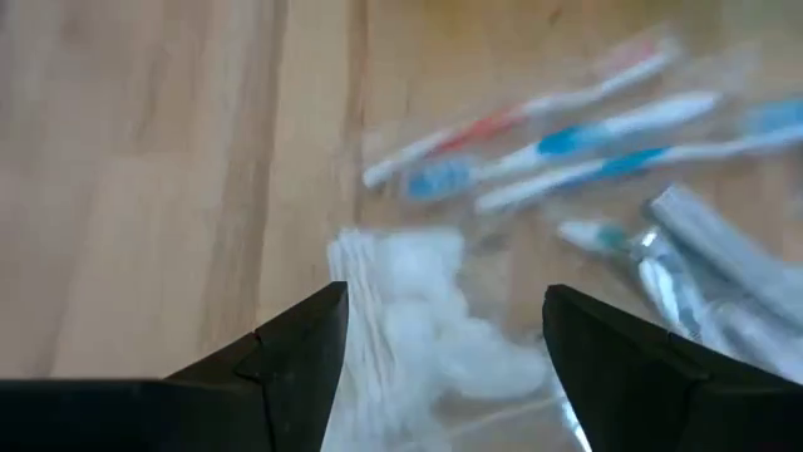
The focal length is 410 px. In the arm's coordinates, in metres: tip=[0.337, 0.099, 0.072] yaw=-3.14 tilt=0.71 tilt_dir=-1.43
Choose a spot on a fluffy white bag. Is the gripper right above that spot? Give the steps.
Fluffy white bag: pixel (427, 315)
Spot straight below the gripper: (447, 324)
Offset right in the image ≈ -0.009 m
Offset up in the image ≈ 0.004 m
Image right, in the arm's axes = (cos(yaw), sin(yaw)) = (cos(-3.14), sin(-3.14)) = (-1.000, -0.002)
Image up, in the arm's axes = (-sin(yaw), cos(yaw)) = (0.002, -1.000)
Move = offset right × image right + offset up × image up = -0.009 × (-1.000, -0.002) + 0.004 × (0.002, -1.000) = (0.009, -0.004) m
New position = tip + move = (0.337, 0.099) + (0.009, -0.004) = (0.346, 0.095) m
Length of the move = √(0.009² + (-0.004)²) = 0.010 m
Lined up (within 0.02 m)? 0.010 < 0.02, so yes
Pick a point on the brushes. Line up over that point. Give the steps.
Brushes: pixel (590, 131)
Spot straight below the gripper: (447, 324)
Offset right in the image ≈ 0.069 m
Offset up in the image ≈ 0.087 m
Image right, in the arm's axes = (cos(yaw), sin(yaw)) = (cos(-3.14), sin(-3.14)) = (-1.000, -0.002)
Image up, in the arm's axes = (-sin(yaw), cos(yaw)) = (0.002, -1.000)
Move = offset right × image right + offset up × image up = 0.069 × (-1.000, -0.002) + 0.087 × (0.002, -1.000) = (-0.069, -0.087) m
New position = tip + move = (0.337, 0.099) + (-0.069, -0.087) = (0.268, 0.012) m
Length of the move = √((-0.069)² + (-0.087)²) = 0.111 m
Lined up before the move (within 0.02 m)? 0.111 ≥ 0.02, so no
